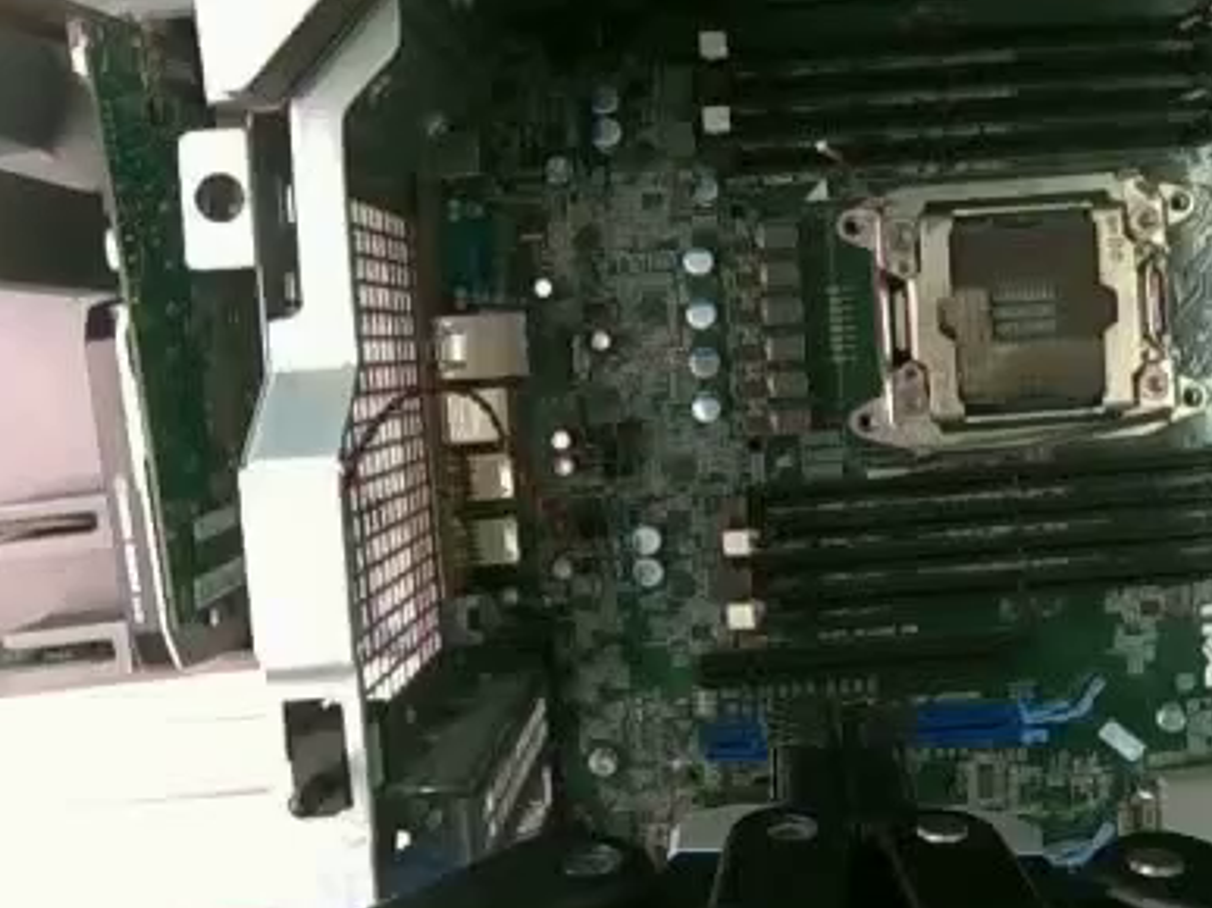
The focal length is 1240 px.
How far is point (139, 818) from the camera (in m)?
0.373
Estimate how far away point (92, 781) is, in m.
0.373
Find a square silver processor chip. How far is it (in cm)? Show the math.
Position in the image: (1022, 286)
Opposite edges: (880, 321), (1167, 300)
Size in the image = √((1167 − 880)² + (321 − 300)²) = 288 px
Physical size ≈ 8.2 cm
Depth = focal length × physical size / size in the image = 1240 × 8.2 / 288 = 35.3 cm
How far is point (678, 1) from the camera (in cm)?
34.0
